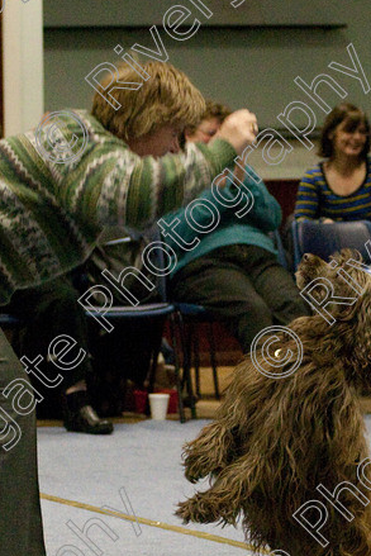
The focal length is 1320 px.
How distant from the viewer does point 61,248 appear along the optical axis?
2616 mm

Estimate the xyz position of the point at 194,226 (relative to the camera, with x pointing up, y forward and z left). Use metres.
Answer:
(0.22, 5.61, -0.04)

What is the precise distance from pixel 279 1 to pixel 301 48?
1.18 ft

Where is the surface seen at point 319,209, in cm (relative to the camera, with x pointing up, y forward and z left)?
(33, 632, -64)

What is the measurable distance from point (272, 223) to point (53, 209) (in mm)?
3298

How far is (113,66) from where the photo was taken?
8.32 meters

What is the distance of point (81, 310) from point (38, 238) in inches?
114

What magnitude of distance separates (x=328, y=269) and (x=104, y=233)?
0.45 metres

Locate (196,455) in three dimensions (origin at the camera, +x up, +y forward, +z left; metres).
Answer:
(-0.36, 2.66, -0.02)

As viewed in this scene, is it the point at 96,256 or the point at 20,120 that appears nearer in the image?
the point at 96,256

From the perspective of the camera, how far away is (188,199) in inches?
99.8

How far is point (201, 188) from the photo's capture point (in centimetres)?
254

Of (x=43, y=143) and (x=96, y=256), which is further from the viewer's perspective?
(x=96, y=256)

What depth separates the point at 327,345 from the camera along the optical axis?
265 centimetres

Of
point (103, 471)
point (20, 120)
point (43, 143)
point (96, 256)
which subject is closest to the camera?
point (43, 143)

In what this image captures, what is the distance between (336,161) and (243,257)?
0.94 metres

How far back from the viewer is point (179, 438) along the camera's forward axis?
5156 millimetres

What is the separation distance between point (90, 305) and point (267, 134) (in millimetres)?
3602

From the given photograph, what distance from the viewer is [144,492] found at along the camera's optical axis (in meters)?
4.04

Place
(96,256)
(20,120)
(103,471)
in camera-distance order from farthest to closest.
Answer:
(20,120)
(96,256)
(103,471)

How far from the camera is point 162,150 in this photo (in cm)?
269

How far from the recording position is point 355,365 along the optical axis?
2.62m
